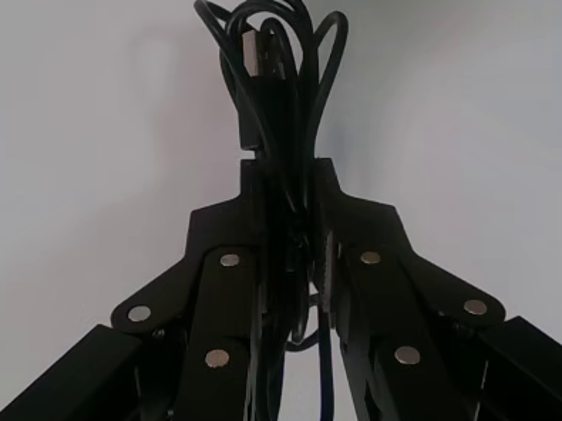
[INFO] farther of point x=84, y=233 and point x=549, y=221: point x=549, y=221
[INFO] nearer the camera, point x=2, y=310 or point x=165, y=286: point x=165, y=286
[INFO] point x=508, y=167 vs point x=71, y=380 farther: point x=508, y=167
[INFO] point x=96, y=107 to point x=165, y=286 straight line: 10.4 centimeters
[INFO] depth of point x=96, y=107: 19.2 centimeters
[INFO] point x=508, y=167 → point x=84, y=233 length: 17.0 centimeters
